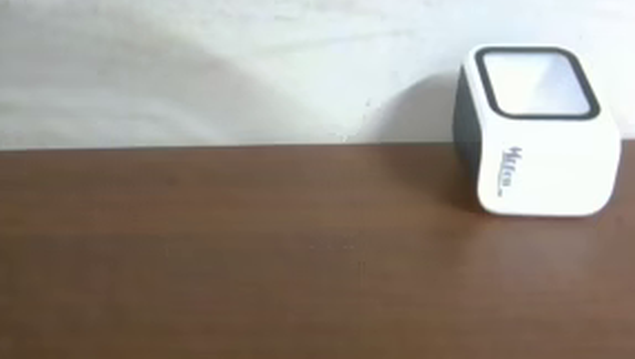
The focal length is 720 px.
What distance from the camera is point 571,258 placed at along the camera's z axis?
50.5 cm

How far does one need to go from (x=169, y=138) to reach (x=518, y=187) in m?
0.290

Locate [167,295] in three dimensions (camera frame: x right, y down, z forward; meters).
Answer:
(-0.091, 0.070, 0.425)

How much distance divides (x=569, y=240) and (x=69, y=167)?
0.380m

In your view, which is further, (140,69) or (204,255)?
(140,69)

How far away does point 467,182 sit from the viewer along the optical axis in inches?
23.52

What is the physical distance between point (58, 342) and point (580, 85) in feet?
1.368

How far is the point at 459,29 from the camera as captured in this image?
634mm

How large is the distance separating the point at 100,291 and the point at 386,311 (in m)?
0.171

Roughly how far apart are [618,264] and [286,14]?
1.007ft

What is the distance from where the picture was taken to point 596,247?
1.706 feet

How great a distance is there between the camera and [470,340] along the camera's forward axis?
16.31 inches

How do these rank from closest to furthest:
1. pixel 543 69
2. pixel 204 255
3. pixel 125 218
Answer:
pixel 204 255
pixel 125 218
pixel 543 69

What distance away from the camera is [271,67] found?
24.59 inches

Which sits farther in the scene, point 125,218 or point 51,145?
point 51,145

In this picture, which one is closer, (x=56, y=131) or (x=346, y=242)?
(x=346, y=242)

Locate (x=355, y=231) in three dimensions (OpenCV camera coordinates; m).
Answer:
(0.024, 0.037, 0.514)

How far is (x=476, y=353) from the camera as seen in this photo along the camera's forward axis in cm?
40.5

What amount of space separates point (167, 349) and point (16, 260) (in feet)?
0.455

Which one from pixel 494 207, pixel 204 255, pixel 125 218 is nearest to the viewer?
pixel 204 255

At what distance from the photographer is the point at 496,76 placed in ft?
1.900

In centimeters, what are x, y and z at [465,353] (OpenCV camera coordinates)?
(7.8, 9.4, 40.4)

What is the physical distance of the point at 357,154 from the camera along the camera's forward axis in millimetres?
640
